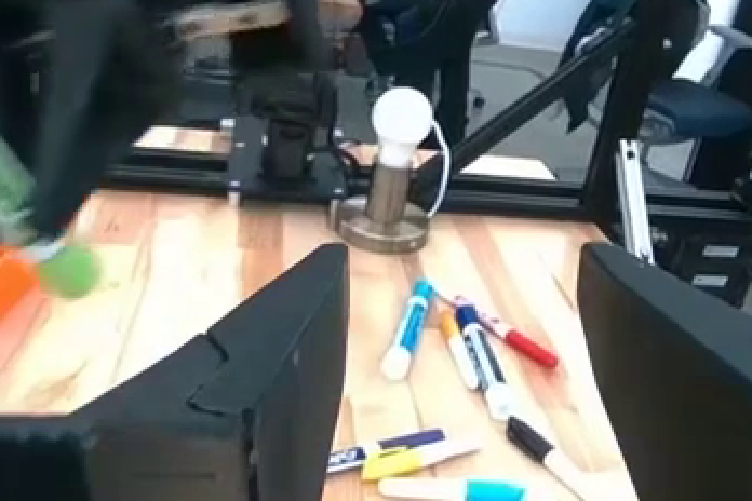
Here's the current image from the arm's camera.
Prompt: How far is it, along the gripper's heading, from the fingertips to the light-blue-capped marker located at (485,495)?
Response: 0.223 metres.

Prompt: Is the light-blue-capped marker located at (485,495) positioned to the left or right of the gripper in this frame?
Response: Right.

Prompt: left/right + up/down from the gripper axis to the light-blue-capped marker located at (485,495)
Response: 0.035 metres to the right / 0.273 metres down.

